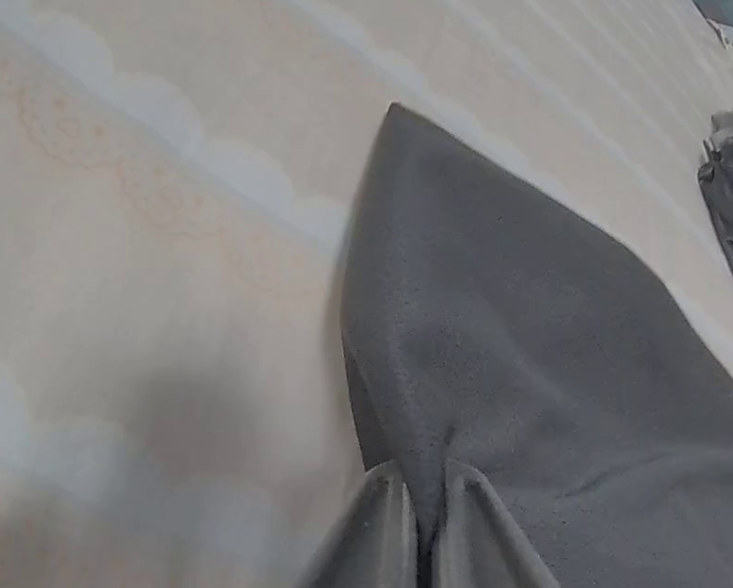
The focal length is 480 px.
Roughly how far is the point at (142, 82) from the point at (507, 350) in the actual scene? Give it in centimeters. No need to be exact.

13

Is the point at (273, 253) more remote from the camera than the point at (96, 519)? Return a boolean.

true

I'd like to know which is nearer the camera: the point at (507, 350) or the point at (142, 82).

point at (142, 82)

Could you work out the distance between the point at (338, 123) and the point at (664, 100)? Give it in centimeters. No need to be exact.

38

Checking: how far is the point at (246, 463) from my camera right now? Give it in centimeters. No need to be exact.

10

